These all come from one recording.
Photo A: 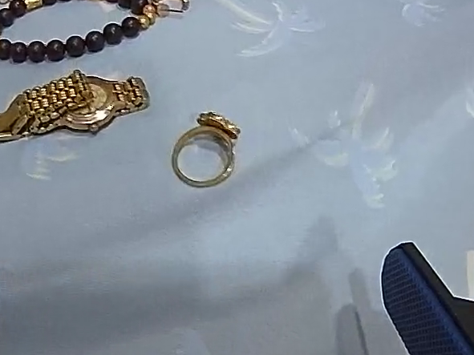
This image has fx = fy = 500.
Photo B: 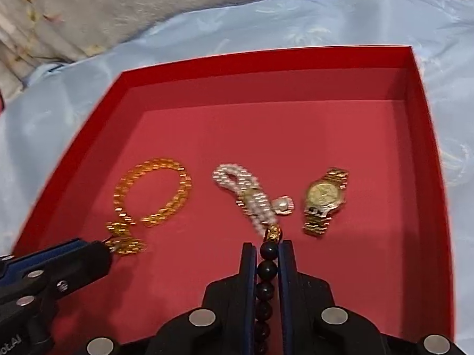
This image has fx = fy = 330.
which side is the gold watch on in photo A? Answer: Left
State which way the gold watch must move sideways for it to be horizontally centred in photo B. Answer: Left
